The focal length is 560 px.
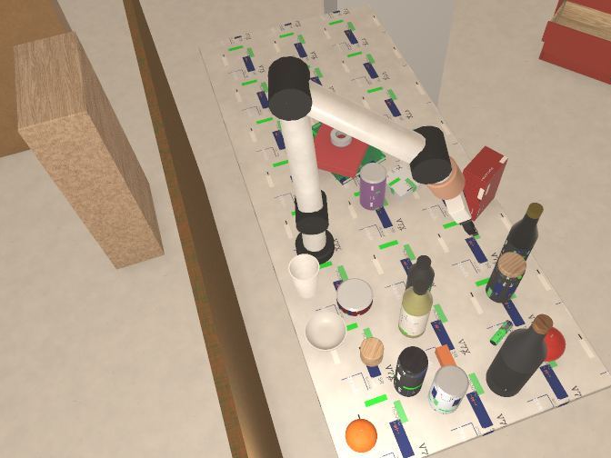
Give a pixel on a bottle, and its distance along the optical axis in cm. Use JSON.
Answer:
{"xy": [519, 357], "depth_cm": 101.7}

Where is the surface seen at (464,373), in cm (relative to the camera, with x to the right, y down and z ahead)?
(30.9, 28.1, 108.7)

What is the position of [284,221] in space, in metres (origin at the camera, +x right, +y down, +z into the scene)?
(-0.055, -0.020, 1.462)

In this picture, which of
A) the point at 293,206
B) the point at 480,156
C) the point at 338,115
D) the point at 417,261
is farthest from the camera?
the point at 293,206

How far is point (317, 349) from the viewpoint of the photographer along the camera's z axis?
1.231 metres

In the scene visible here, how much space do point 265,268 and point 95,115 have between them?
838 millimetres

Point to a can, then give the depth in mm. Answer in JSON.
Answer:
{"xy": [448, 389], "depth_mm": 1072}

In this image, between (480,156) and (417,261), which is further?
(480,156)

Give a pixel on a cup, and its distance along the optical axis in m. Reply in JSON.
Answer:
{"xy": [305, 271], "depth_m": 1.325}

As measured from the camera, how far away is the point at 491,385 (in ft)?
3.849

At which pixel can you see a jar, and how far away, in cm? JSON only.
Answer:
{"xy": [410, 371], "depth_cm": 107.0}

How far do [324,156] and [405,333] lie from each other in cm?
53.6

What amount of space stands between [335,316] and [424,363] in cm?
26.7

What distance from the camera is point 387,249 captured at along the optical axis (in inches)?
54.86

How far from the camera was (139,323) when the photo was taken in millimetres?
2095

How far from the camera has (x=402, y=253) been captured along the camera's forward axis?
1.385 m

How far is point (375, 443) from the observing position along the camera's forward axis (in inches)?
43.98

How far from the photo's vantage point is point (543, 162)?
238.1 centimetres

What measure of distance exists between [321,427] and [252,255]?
2.348 feet

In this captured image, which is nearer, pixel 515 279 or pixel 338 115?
pixel 338 115

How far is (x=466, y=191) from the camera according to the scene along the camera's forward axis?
1358 millimetres
